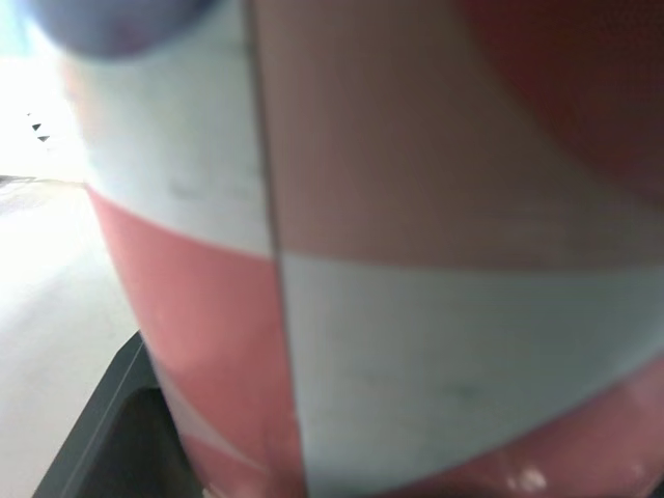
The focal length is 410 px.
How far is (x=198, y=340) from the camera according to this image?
0.209 ft

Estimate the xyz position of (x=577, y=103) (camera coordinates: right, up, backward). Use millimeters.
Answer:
(26, 15, -43)

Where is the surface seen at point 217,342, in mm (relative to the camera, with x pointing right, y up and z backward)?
(-18, -15, -63)

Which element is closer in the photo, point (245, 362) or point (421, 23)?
point (421, 23)

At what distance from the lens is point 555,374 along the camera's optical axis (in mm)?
56

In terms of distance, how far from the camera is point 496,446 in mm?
60

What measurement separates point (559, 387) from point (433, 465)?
22 millimetres

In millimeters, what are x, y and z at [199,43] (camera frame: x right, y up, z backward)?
(-15, 24, -47)

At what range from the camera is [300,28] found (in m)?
0.045

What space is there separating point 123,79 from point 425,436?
63mm

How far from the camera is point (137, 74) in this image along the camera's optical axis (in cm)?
4.7

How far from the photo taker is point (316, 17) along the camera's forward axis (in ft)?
0.144

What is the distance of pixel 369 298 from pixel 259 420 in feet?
0.098

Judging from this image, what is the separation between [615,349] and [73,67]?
0.258ft

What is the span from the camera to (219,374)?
6.5cm

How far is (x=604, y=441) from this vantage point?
59 millimetres

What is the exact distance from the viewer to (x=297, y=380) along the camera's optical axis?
2.38 inches

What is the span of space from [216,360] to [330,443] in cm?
2.2
